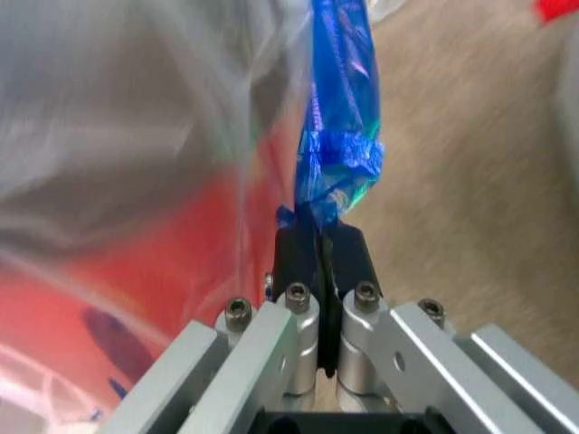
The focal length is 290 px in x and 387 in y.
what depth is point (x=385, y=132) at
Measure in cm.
49.2 cm

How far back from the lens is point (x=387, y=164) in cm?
46.5 cm

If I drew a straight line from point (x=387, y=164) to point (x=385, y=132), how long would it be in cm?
5.1 cm

